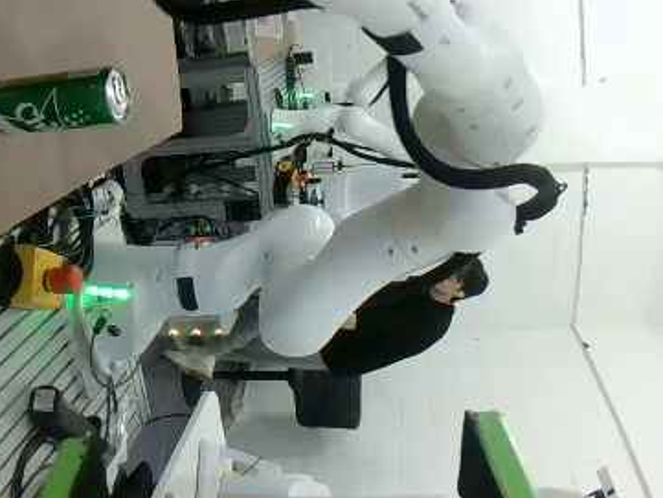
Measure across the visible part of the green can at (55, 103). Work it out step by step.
Real size ≈ 4.9 cm
Edges: (52, 74), (58, 129)
Size in pixels = √((58 - 52)² + (129 - 74)²) = 55 px
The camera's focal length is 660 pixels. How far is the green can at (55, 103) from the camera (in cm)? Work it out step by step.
Distance from the camera = focal length × real size / size in pixels = 660 × 4.9 / 55 = 58.8 cm
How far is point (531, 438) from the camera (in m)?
3.45
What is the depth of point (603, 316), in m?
4.35
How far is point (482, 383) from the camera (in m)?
4.04
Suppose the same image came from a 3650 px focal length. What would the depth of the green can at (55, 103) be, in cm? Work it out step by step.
Distance from the camera = focal length × real size / size in pixels = 3650 × 4.9 / 55 = 325.2 cm
